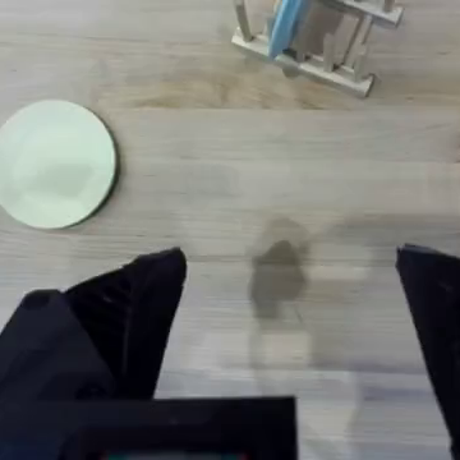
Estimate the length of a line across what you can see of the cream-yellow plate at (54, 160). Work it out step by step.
Actual size ≈ 11.4 cm
Edges: (52, 101), (52, 228)
Size in the image = 228 - 101 = 127 px
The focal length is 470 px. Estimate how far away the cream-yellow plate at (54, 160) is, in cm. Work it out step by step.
Distance = focal length * actual size / size in the image = 470 * 11.4 / 127 = 42.2 cm
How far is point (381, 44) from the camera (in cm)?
41.5
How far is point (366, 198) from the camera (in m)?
0.405
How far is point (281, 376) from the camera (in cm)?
39.8
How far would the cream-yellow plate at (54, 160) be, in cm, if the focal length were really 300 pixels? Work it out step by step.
Distance = focal length * actual size / size in the image = 300 * 11.4 / 127 = 26.9 cm
